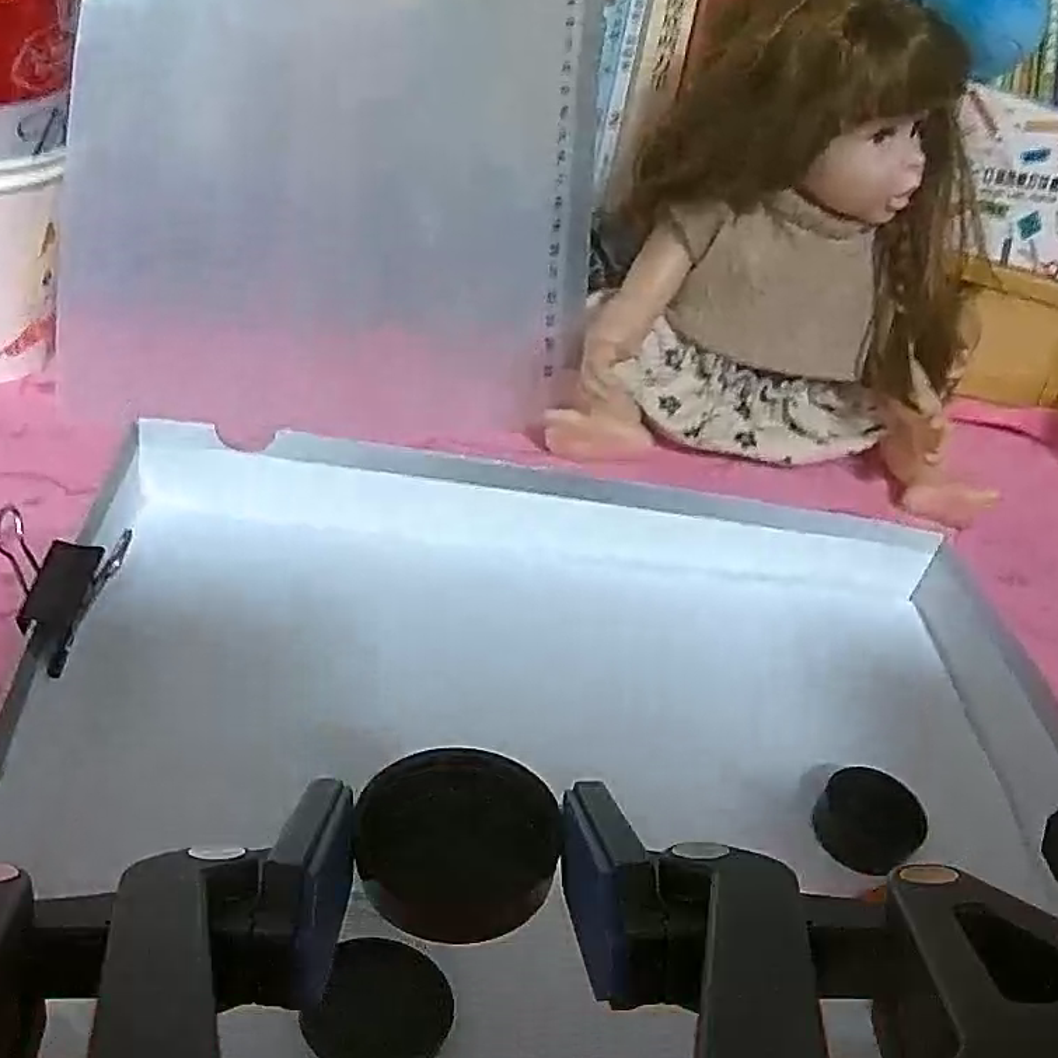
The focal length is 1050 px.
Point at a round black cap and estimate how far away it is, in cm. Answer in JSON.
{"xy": [458, 845], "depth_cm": 15.8}
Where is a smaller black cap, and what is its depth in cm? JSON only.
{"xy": [868, 813], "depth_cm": 27.8}
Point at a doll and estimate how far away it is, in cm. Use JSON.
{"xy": [792, 259], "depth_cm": 43.5}
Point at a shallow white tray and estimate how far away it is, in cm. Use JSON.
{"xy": [496, 565], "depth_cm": 35.3}
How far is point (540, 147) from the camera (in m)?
0.430
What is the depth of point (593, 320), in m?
0.447
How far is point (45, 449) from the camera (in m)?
0.370
